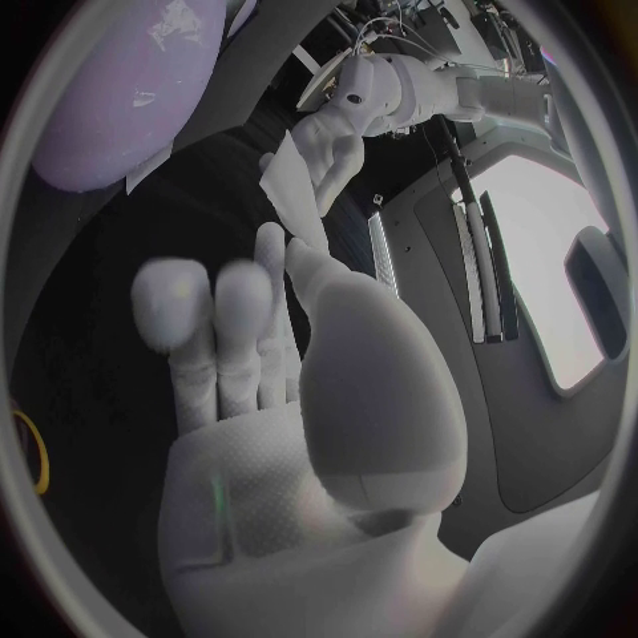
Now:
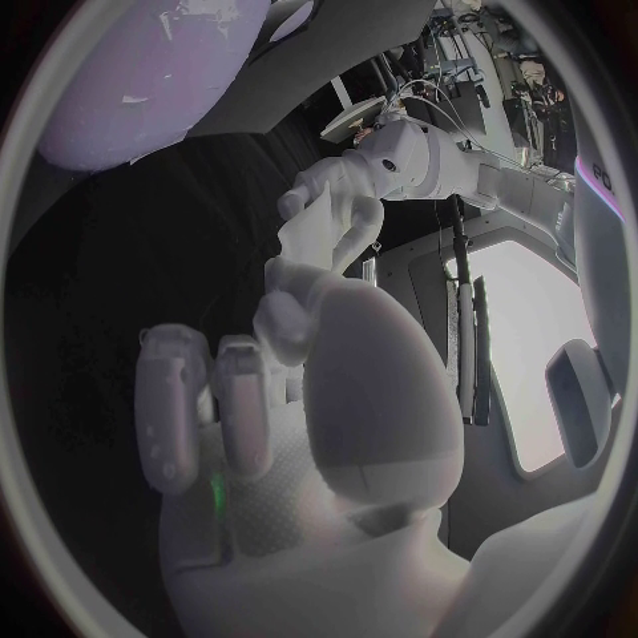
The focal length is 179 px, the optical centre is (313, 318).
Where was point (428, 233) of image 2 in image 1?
[427, 170]
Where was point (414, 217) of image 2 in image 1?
[409, 159]
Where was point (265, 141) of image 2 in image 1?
[246, 135]
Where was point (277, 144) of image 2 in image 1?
[258, 134]
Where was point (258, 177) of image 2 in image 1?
[247, 170]
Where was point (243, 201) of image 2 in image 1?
[238, 197]
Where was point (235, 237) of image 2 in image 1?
[239, 232]
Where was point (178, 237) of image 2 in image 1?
[186, 250]
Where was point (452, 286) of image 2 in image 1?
[459, 209]
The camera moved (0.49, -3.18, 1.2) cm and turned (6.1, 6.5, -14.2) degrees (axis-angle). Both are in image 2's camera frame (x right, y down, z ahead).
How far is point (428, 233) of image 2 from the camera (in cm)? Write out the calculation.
Match in image 1: (427, 170)
Lens distortion: too large to triangulate
Depth ~ 276.3 cm
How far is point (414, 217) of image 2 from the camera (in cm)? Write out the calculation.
Match in image 1: (409, 159)
Lens distortion: too large to triangulate
Depth ~ 270.7 cm
